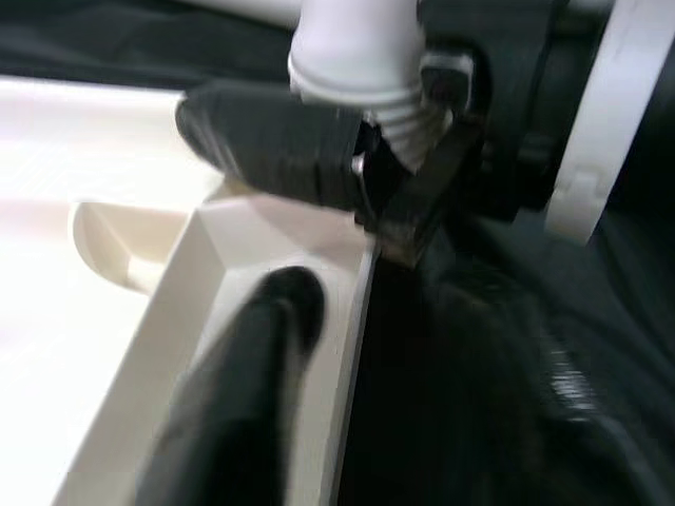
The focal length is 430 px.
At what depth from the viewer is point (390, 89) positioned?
4.02 inches

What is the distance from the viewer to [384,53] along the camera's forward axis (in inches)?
3.82

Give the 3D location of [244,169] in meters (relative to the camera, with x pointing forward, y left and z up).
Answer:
(0.104, 0.025, 0.021)

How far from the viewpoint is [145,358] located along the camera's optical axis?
0.09 m

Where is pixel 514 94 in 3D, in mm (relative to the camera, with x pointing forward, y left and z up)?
(85, -34, 32)

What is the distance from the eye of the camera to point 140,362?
0.306 ft

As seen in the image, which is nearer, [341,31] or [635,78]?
[635,78]

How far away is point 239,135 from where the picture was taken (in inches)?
3.96

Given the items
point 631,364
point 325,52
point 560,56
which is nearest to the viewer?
point 560,56

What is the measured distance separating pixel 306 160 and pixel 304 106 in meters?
0.01

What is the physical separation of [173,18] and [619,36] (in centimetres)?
30.9

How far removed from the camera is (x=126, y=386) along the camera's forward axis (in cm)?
8.8

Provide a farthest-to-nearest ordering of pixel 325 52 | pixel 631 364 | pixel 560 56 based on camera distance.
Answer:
pixel 631 364, pixel 325 52, pixel 560 56

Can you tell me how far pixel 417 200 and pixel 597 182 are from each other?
0.03m

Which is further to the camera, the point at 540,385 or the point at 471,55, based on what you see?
the point at 471,55

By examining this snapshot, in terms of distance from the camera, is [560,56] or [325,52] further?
[325,52]

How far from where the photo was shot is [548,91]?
83mm

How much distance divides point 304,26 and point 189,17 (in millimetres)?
236

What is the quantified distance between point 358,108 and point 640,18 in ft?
0.20

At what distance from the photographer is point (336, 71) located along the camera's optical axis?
0.10 metres

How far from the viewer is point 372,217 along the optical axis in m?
0.09

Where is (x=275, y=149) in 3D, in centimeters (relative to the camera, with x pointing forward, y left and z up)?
(9.5, 1.5, 2.3)
